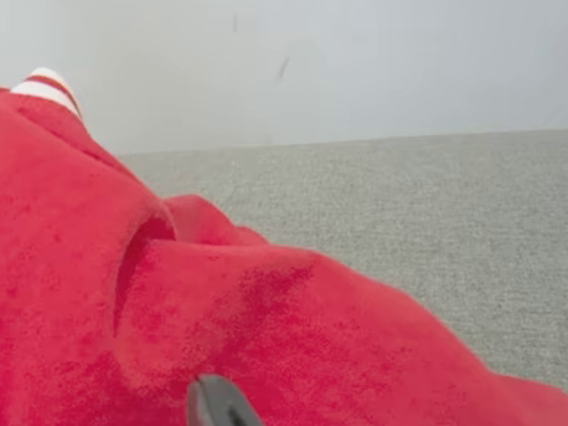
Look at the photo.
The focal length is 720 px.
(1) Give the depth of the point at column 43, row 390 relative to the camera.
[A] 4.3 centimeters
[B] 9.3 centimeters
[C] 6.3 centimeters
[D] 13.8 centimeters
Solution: D
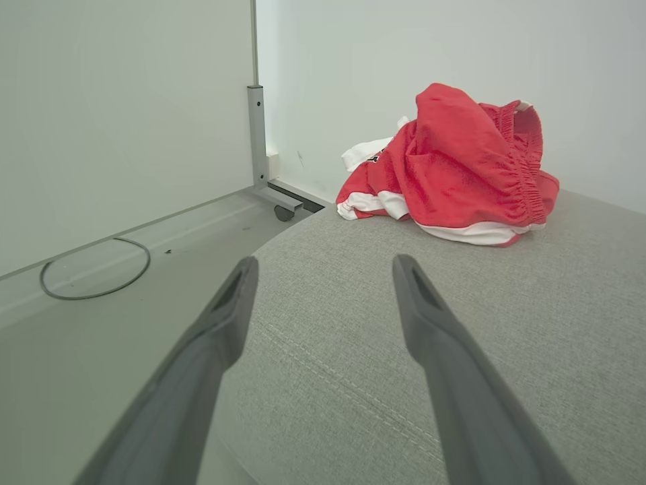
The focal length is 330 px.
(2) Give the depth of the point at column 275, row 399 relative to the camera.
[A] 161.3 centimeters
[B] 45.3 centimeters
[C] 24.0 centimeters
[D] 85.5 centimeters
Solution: C
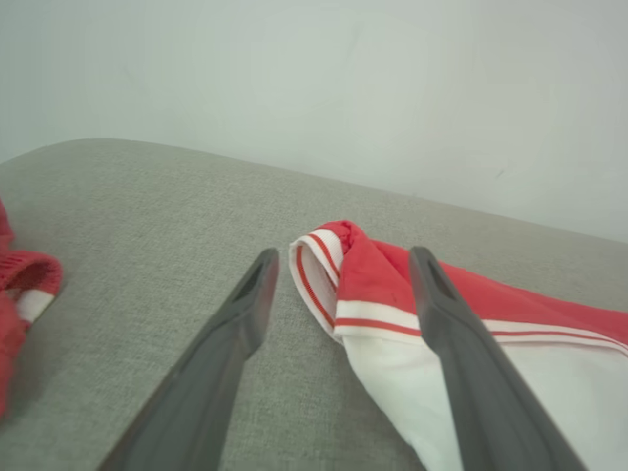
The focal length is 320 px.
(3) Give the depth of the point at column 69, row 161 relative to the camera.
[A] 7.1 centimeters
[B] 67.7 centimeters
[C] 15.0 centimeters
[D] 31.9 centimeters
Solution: D
